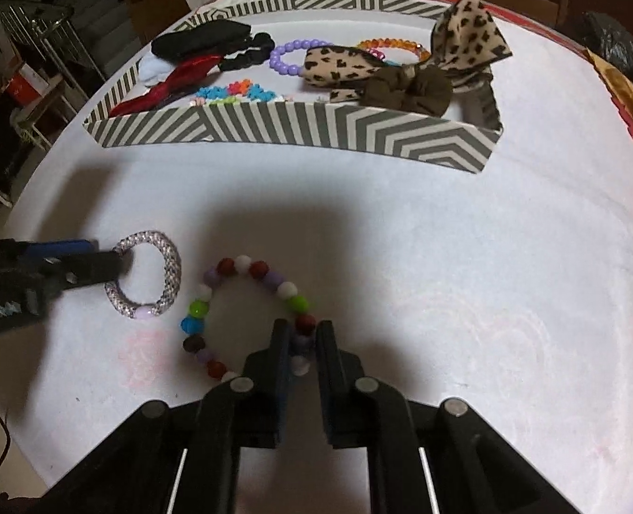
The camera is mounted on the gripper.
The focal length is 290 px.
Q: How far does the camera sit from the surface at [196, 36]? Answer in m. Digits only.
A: 0.204
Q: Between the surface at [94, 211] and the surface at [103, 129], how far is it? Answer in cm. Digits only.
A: 7.7
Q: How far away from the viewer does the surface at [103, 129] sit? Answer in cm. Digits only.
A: 18.5
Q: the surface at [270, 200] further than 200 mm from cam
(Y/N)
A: N
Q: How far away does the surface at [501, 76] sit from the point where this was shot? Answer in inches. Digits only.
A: 7.8
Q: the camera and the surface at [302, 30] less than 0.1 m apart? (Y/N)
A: N
